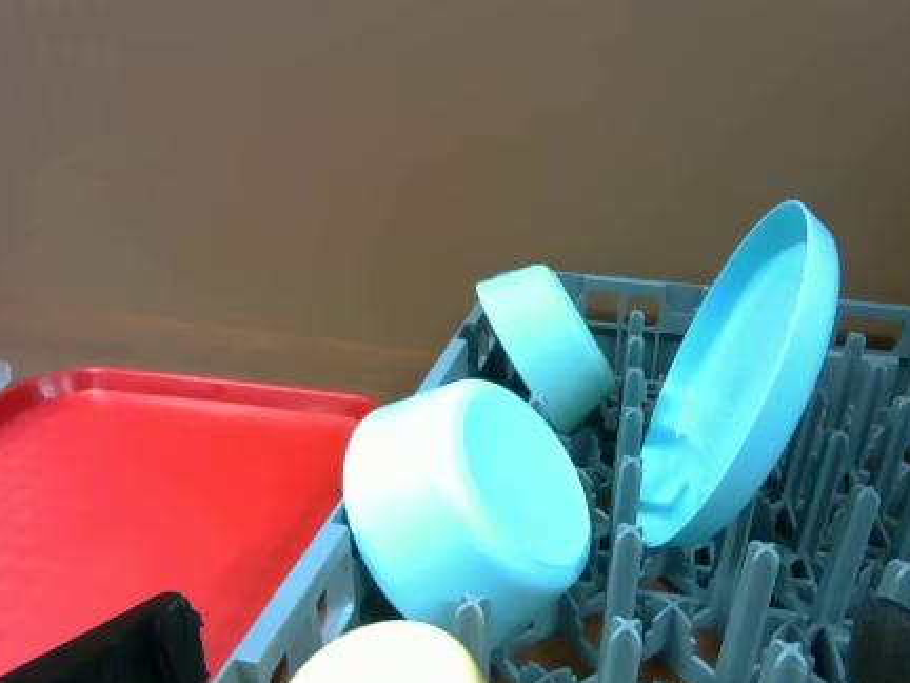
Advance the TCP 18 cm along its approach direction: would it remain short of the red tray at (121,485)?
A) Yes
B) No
A) Yes
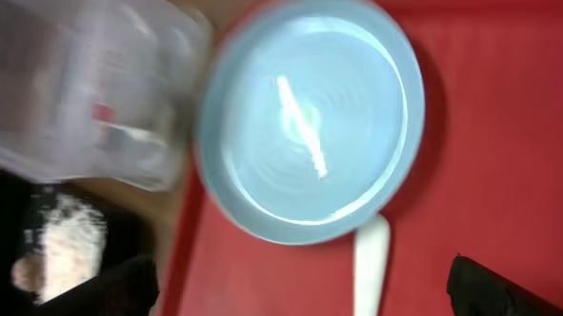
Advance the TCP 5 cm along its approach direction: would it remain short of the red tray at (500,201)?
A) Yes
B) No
A) Yes
